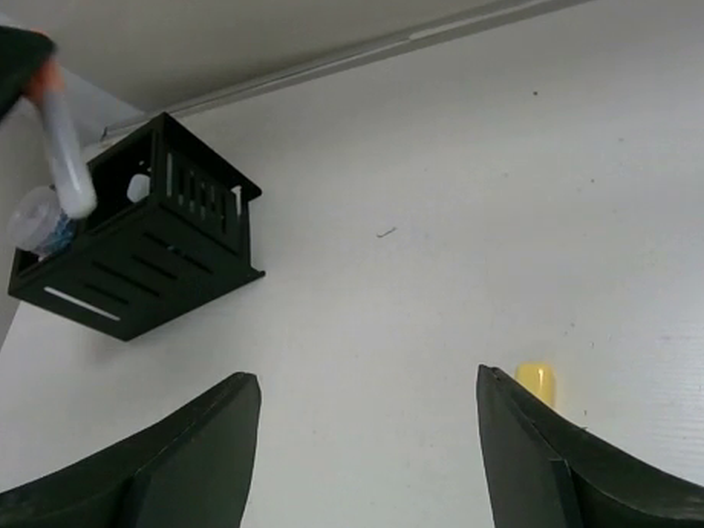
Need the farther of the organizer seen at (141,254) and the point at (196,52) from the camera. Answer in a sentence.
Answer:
In terms of distance to the camera, between the organizer seen at (141,254) and the point at (196,52) the larger belongs to the point at (196,52).
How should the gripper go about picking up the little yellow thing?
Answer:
Line it up between the two fingers and close them gently on its sides so it doesn't roll away.
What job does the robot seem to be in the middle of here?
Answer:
It seems to be tidying small items into a dark slotted holder.
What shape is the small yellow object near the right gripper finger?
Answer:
Cylindrical
